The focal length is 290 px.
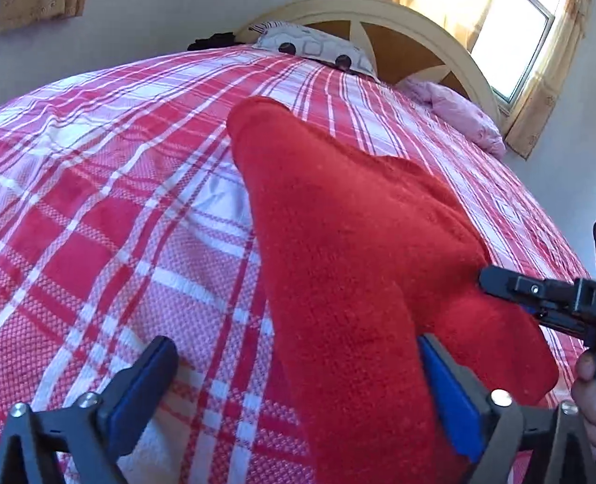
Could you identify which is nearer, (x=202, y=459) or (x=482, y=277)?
(x=202, y=459)

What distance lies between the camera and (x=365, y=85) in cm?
99.6

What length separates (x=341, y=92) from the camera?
72.0 centimetres

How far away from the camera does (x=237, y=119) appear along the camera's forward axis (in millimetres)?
193

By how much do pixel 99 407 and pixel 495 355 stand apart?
0.18 meters

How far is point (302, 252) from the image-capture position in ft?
0.36

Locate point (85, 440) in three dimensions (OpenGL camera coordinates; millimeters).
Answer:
(-51, -47, -41)

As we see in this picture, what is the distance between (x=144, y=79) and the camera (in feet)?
1.09

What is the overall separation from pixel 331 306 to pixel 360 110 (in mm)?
562

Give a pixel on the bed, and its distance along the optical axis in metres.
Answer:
[66,220], 0.122 metres

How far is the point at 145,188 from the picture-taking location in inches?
6.44

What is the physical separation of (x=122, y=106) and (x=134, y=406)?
0.995 ft

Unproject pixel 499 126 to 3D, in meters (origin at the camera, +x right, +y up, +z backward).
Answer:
(1.364, 0.801, -1.472)

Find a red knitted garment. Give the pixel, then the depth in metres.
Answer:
[347,267], 0.106 metres

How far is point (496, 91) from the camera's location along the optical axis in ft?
4.72

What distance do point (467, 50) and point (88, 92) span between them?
1.94 metres

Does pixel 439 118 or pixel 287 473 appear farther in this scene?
pixel 439 118

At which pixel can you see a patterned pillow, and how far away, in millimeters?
(314,44), 1077 millimeters

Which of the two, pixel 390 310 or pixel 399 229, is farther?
pixel 399 229

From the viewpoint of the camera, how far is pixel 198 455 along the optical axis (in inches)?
3.00
